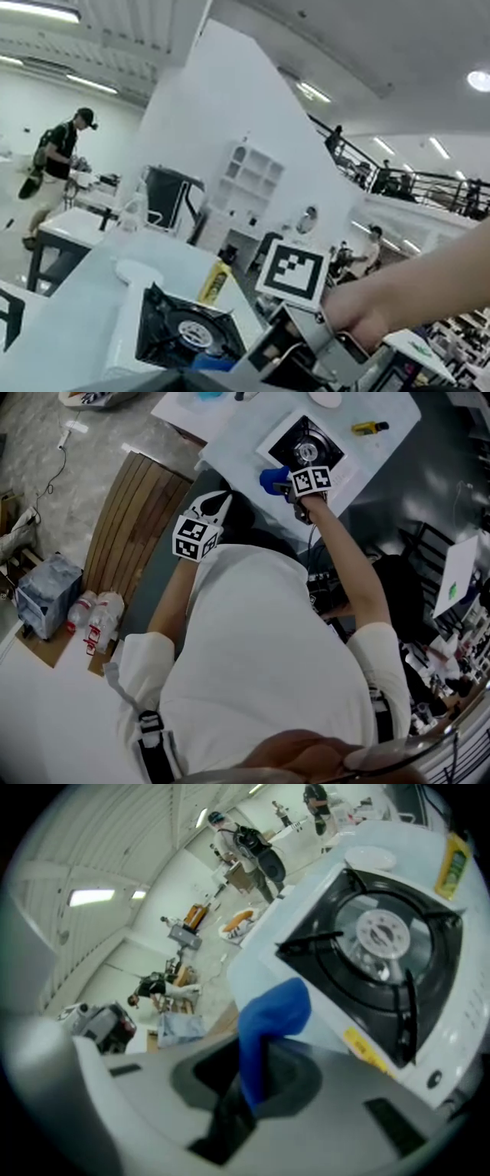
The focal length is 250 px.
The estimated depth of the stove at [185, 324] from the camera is 40.8cm.
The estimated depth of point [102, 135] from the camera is 529.3cm.
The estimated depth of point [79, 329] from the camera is 34.1cm.
